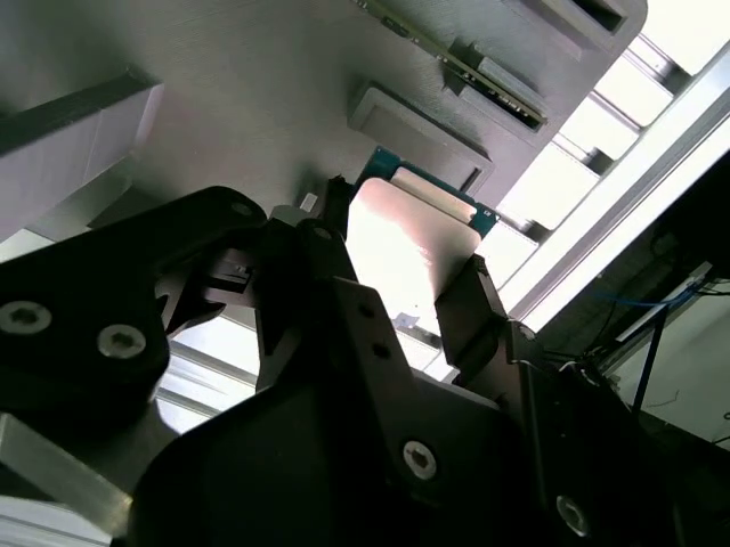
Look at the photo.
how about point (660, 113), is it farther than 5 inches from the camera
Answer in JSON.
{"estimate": true}

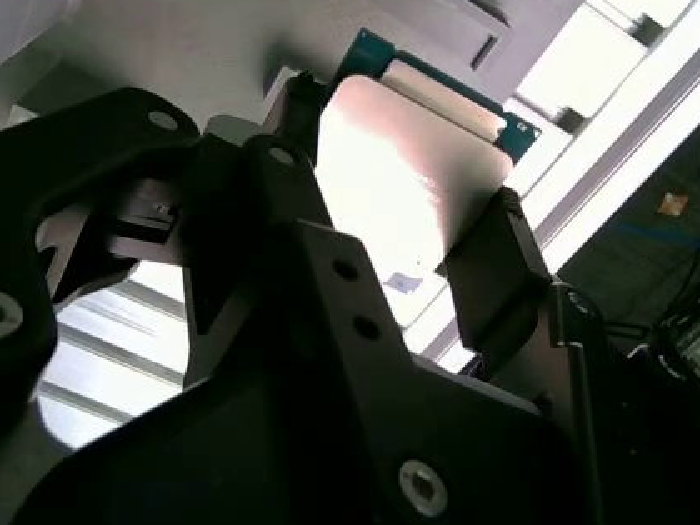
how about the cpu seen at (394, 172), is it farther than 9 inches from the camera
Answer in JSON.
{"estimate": false}

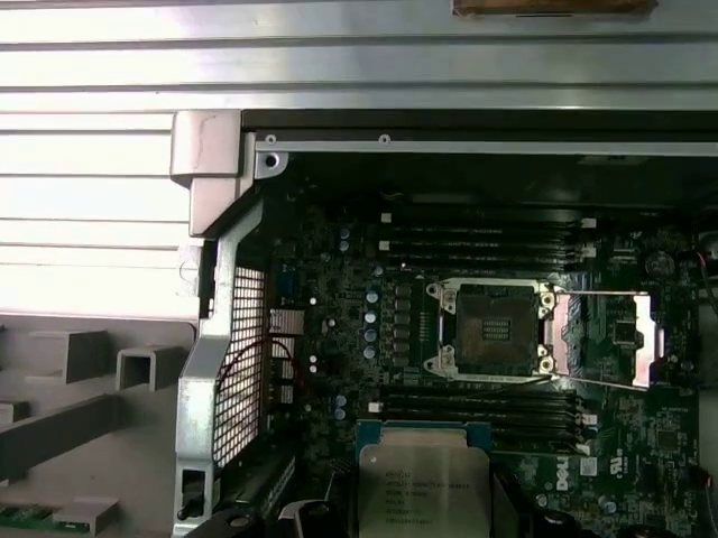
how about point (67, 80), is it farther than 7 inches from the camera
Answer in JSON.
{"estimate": true}

